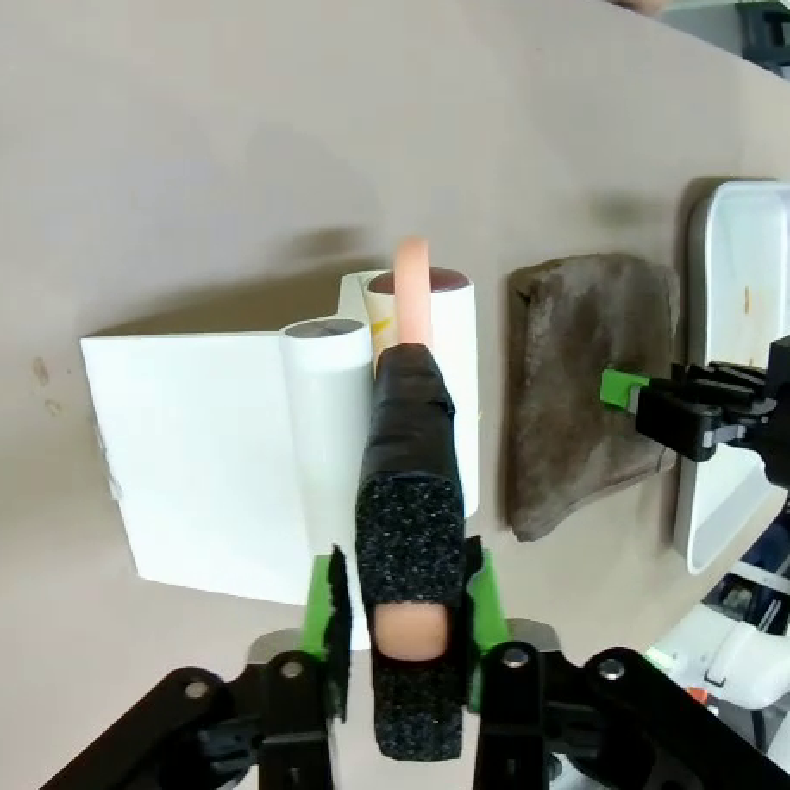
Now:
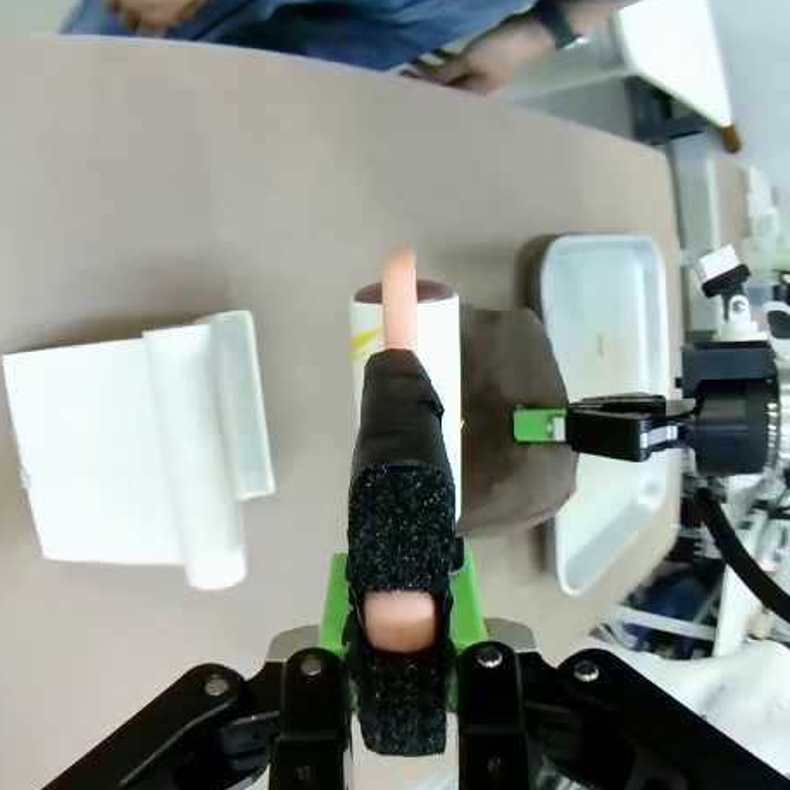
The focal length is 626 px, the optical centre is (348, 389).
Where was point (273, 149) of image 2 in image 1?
[422, 65]
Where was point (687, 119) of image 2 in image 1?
out of view
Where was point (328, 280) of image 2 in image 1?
[483, 233]
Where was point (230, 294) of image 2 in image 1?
[370, 247]
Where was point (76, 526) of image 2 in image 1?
[179, 549]
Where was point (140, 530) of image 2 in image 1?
[262, 564]
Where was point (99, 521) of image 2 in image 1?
[208, 548]
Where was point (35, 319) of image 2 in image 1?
[122, 289]
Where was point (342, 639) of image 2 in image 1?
on the gripper
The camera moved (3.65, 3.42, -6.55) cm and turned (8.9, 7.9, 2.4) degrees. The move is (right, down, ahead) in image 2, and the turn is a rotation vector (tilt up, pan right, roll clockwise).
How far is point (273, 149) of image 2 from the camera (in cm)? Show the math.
In image 1: (422, 65)
Lens distortion: too large to triangulate
Depth by eye ≈ 36.1 cm
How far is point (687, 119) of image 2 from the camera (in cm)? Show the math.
In image 1: out of view, so can't triangulate
Depth by eye ≈ 275.4 cm
